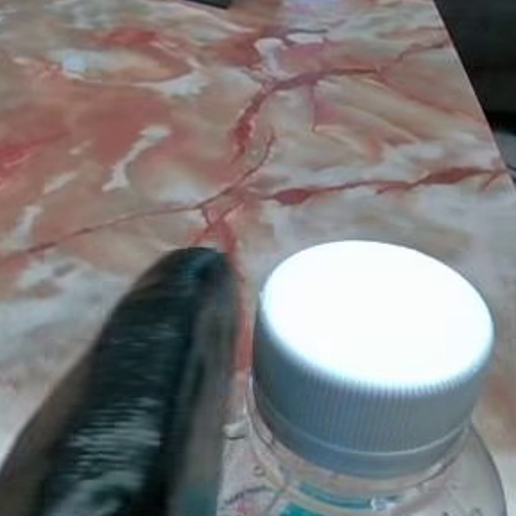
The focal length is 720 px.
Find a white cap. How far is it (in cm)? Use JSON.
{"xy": [371, 332], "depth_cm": 8.6}
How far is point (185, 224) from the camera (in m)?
0.330
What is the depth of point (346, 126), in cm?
42.1
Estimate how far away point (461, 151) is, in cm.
40.6
